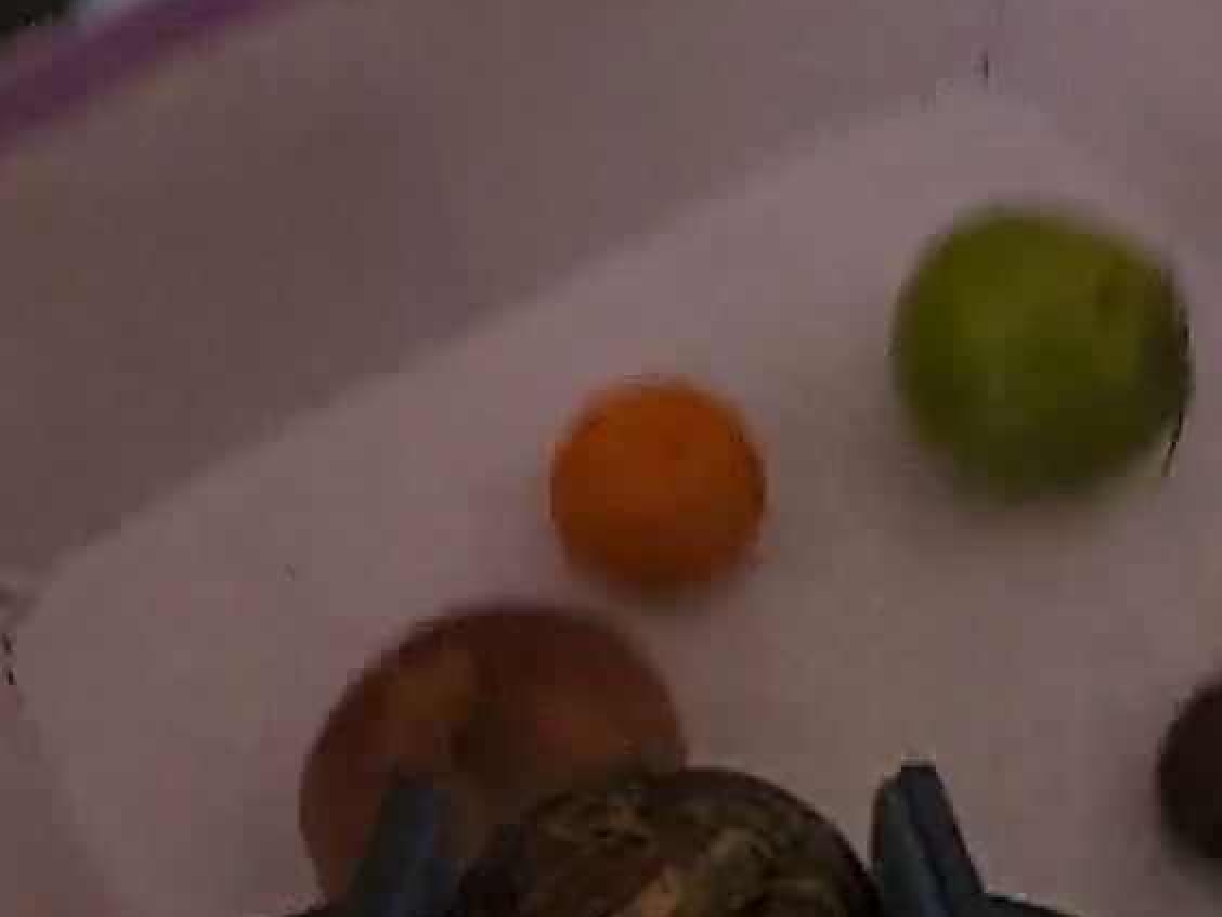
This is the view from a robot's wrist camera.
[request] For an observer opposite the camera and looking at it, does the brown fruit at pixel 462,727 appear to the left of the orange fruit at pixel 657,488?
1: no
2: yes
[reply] 1
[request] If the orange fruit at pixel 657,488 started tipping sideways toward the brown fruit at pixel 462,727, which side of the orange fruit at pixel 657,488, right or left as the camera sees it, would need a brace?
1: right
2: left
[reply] 2
